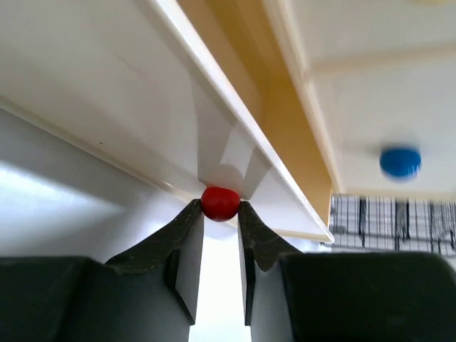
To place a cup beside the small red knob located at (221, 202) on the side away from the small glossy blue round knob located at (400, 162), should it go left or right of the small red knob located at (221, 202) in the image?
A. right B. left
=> B.
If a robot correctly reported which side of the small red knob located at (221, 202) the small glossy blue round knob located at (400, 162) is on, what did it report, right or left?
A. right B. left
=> A.
